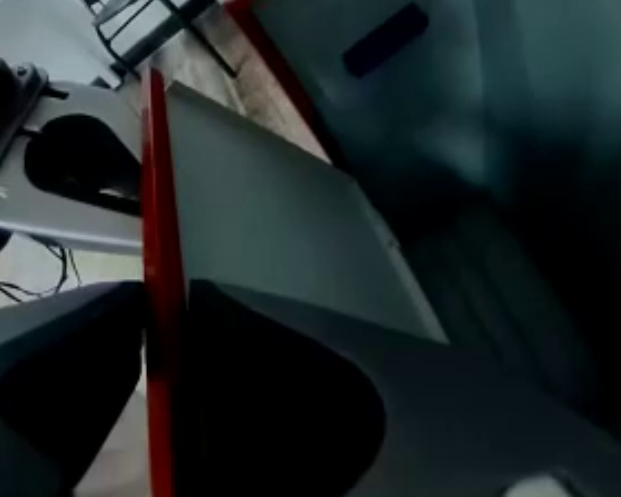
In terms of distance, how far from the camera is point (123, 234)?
13.1cm

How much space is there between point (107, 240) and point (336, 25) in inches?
8.04

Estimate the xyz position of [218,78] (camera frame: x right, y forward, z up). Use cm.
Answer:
(-28.0, 99.1, 55.6)

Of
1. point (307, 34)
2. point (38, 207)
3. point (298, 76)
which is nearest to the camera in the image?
point (38, 207)

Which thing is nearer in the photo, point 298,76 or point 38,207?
point 38,207

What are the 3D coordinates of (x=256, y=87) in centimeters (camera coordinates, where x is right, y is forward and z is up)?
(-13.6, 89.7, 45.8)

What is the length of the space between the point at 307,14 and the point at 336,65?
53 millimetres

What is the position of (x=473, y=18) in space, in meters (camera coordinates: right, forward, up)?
(0.150, 0.243, 0.169)

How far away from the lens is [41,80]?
12.0cm

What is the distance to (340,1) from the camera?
19.4cm

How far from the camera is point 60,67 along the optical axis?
1113 millimetres

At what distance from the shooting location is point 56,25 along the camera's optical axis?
92.2 centimetres

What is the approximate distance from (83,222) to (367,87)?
0.787ft

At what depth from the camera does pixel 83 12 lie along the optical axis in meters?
0.927

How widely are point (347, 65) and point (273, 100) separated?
2.206 ft

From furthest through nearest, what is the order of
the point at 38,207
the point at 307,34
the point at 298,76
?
1. the point at 298,76
2. the point at 307,34
3. the point at 38,207

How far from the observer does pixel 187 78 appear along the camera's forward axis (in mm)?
1071

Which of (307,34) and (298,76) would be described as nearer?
(307,34)

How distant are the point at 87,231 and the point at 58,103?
0.074 m

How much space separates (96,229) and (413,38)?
0.269m

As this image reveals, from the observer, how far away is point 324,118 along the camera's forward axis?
27.1 centimetres

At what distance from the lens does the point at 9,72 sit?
9.9cm
